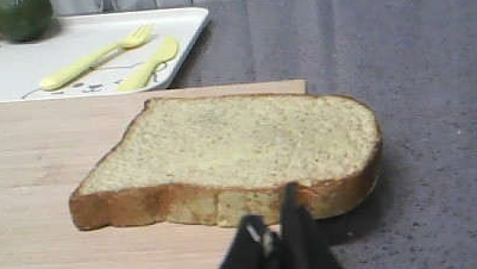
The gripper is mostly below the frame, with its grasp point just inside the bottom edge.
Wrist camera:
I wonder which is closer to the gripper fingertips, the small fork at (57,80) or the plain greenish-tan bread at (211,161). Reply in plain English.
It's the plain greenish-tan bread.
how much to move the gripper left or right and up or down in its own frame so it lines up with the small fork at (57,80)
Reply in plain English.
The in-plane displacement from the gripper axis to the small fork at (57,80) amounts to 186 mm to the left and 93 mm down.
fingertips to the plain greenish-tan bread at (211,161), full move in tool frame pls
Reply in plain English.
Go 31 mm to the left, 59 mm down and 159 mm forward.
